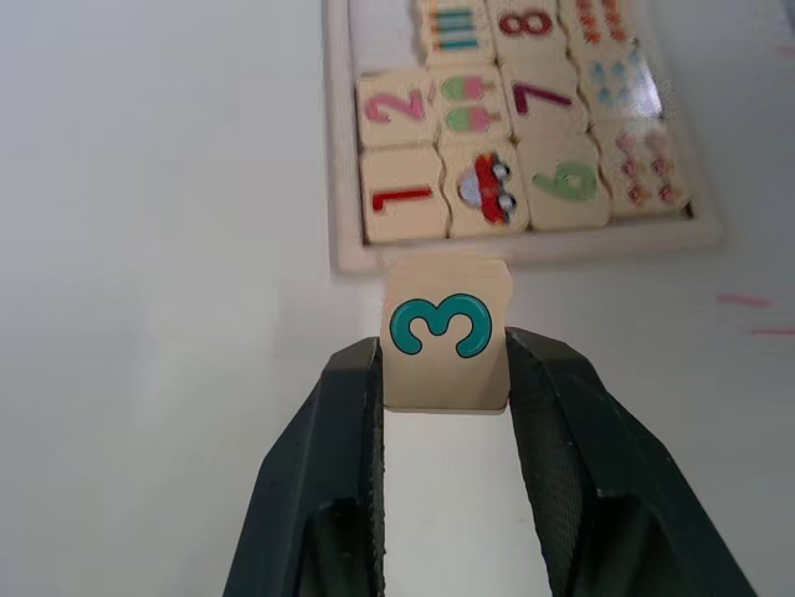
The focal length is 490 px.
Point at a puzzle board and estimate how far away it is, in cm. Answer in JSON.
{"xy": [514, 131], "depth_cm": 17.9}
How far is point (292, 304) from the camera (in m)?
0.160
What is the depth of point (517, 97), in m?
0.184
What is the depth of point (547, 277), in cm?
16.4
